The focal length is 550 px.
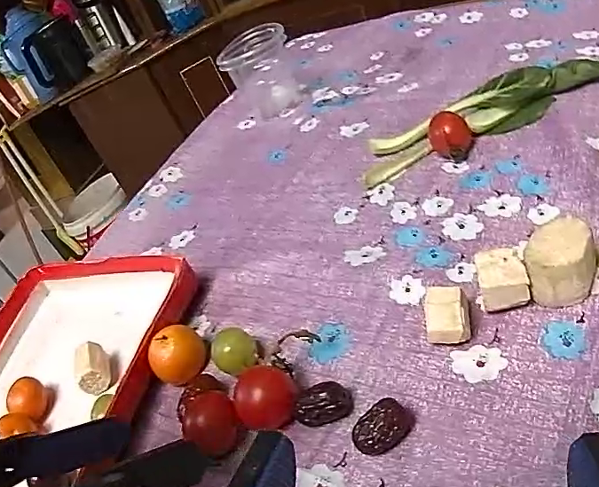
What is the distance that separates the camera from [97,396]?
34.3 cm

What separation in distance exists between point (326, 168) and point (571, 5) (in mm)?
348

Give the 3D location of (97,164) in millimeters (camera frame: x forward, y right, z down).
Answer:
(2281, -902, -354)

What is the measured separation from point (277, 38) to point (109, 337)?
0.332 metres

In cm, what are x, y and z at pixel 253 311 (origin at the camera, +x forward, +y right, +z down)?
(34.2, -3.0, 4.2)

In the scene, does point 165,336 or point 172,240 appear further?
point 172,240

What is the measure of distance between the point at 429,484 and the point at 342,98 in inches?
16.52

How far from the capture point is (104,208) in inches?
75.72

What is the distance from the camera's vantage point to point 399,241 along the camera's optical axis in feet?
1.086

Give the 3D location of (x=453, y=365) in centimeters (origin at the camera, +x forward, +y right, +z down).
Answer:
(24.4, 7.2, 5.7)

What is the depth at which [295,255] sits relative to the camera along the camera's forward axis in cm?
36.3

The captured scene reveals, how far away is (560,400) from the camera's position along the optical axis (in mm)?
204

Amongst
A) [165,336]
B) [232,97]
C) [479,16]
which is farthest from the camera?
[232,97]

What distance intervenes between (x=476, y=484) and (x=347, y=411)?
0.243 feet

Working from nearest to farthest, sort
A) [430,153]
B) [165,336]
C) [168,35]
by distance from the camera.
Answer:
[165,336] → [430,153] → [168,35]

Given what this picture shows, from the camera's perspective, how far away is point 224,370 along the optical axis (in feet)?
0.983

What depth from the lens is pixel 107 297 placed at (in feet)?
1.393

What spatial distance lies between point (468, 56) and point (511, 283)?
348 mm

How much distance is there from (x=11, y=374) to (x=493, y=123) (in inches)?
17.32

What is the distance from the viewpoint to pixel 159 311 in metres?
0.338

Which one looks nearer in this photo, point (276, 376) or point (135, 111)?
point (276, 376)

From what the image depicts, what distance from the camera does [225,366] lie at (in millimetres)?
299

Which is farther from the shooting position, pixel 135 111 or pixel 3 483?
pixel 135 111
